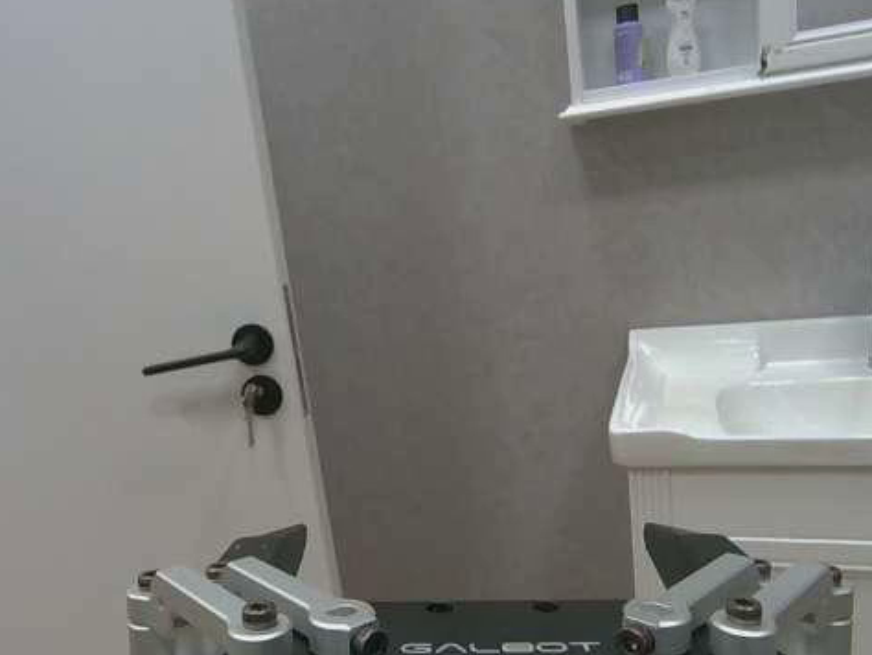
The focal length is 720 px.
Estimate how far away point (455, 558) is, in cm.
153.1
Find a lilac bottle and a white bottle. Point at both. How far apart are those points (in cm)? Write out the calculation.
Lilac bottle: at (630, 32), depth ≈ 111.1 cm
White bottle: at (683, 57), depth ≈ 108.7 cm
Difference across the image ≈ 9.0 cm
Depth difference = 111.1 - 108.7 = 2.4 cm
Total distance = √(difference across the image² + depth difference²) = √(9.0² + 2.4²) = 9.3 cm
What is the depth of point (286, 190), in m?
1.370
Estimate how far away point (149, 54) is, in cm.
81.4
